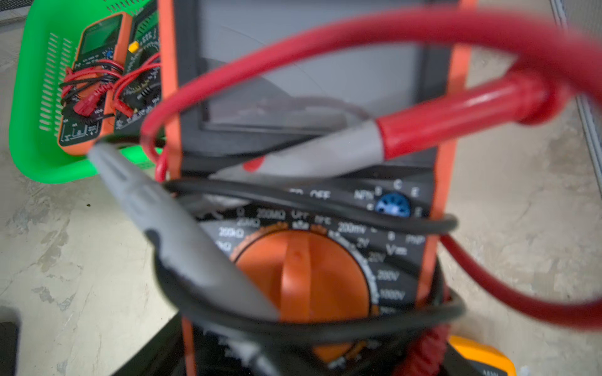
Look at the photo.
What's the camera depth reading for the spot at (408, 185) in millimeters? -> 62
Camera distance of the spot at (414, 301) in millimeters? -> 67
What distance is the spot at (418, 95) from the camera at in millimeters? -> 60
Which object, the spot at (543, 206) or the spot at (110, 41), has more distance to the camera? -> spot at (110, 41)
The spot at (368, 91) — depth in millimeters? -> 62
